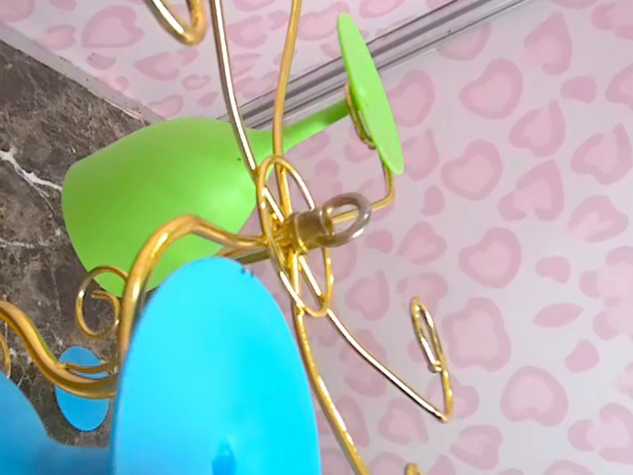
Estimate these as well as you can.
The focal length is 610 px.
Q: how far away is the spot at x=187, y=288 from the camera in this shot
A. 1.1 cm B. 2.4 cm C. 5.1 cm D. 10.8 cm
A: D
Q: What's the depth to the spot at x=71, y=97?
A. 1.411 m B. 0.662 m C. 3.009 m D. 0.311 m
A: B
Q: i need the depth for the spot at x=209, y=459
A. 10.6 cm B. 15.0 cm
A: A
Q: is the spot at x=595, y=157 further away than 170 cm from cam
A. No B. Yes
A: A
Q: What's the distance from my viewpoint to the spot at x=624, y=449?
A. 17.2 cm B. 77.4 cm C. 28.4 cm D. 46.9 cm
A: B
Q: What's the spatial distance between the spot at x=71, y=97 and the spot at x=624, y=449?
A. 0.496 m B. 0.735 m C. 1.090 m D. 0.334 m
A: B
